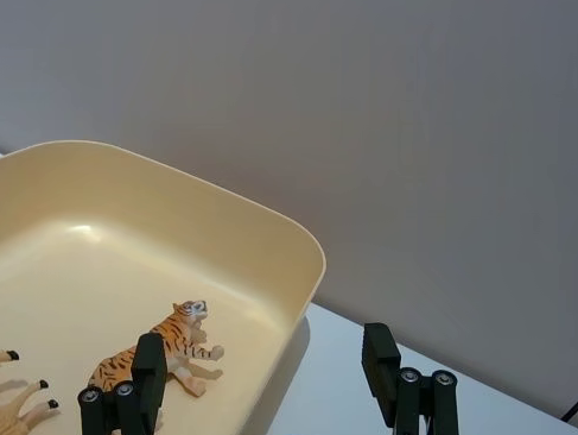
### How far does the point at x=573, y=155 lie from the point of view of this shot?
29.3 cm

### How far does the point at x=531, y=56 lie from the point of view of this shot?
27.8 cm

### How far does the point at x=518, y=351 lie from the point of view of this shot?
36.3 cm

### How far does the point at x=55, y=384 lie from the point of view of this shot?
27.3 cm

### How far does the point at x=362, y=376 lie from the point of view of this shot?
33.8 cm

